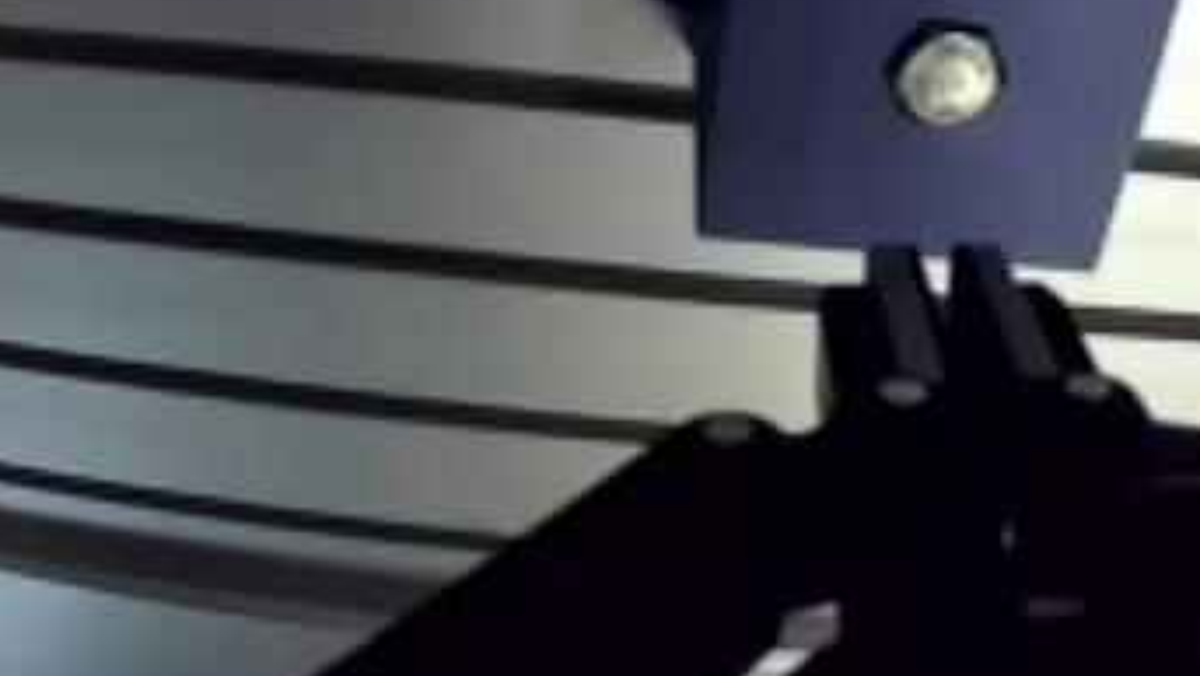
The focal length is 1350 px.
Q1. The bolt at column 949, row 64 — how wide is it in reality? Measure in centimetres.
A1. 1.8 cm

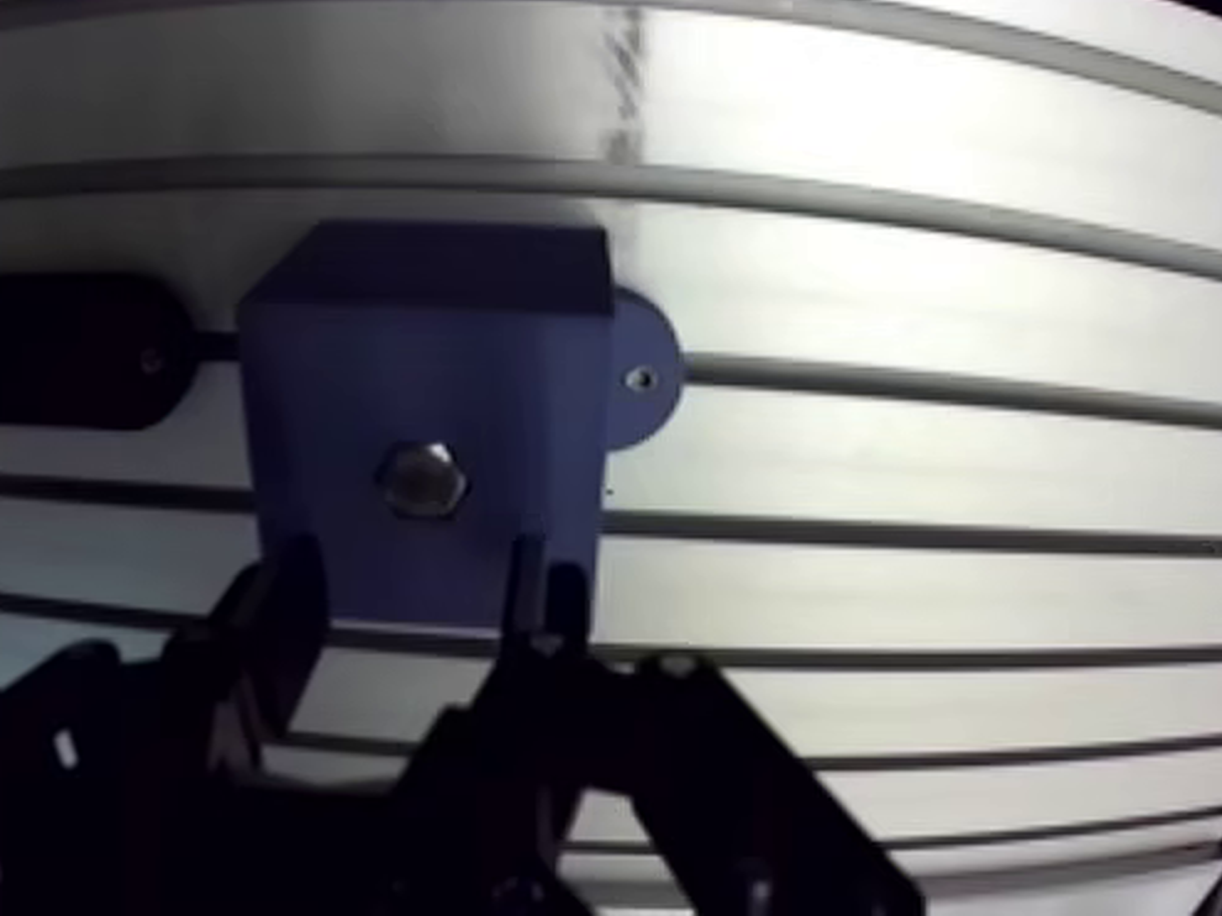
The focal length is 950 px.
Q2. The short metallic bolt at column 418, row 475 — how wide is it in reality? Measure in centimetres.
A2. 1.8 cm

